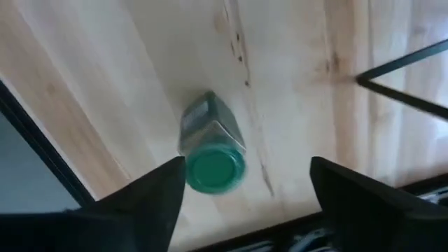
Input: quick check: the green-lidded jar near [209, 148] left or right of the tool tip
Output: left
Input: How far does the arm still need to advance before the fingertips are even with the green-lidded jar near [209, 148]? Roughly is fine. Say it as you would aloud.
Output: four centimetres
